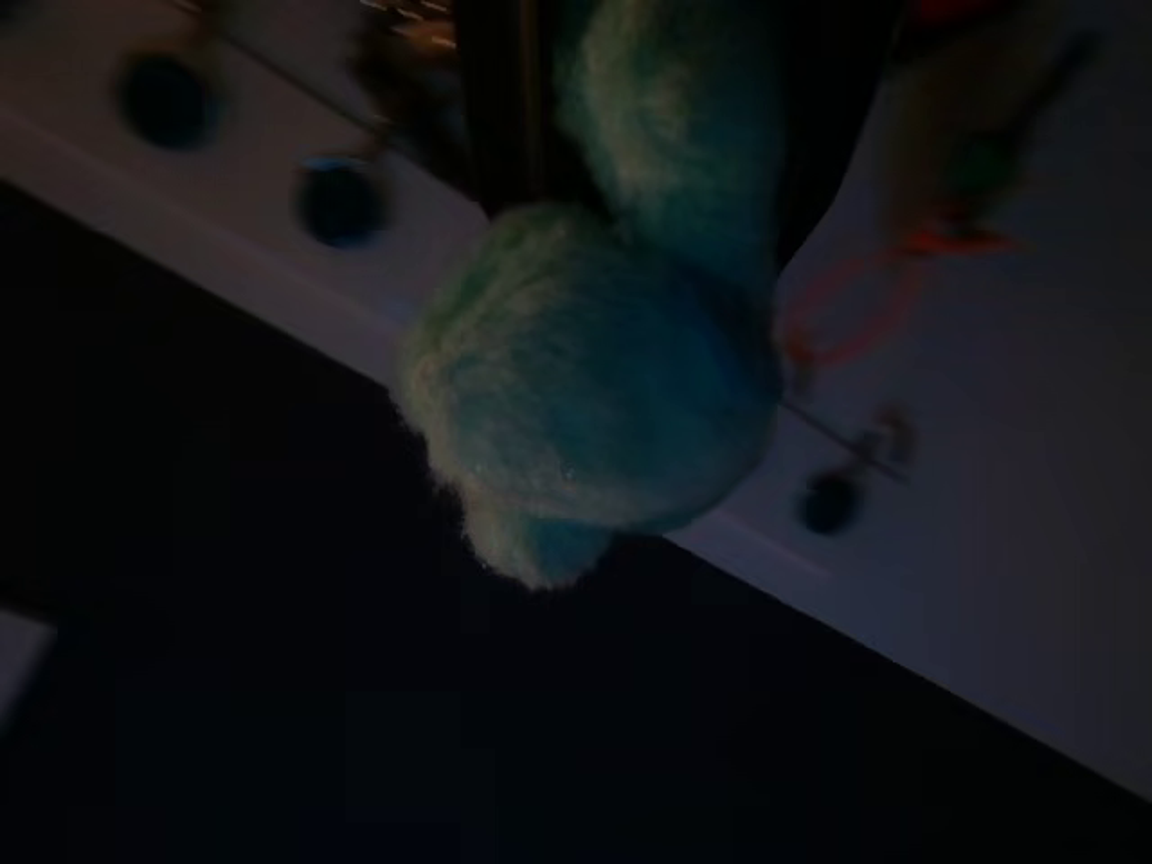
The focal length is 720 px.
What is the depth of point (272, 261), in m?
0.196
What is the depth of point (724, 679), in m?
0.285
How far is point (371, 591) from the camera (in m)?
0.246
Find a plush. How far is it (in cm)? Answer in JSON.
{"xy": [589, 377], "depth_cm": 6.1}
